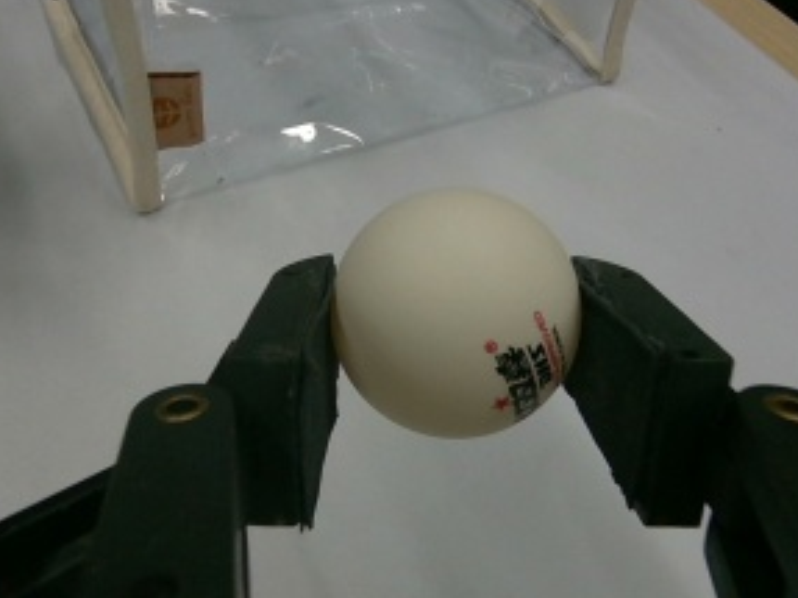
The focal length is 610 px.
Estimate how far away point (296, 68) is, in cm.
29.8
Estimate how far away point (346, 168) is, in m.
0.26
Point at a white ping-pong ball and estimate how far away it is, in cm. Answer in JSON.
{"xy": [454, 312], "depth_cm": 7.2}
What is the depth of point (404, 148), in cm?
27.5
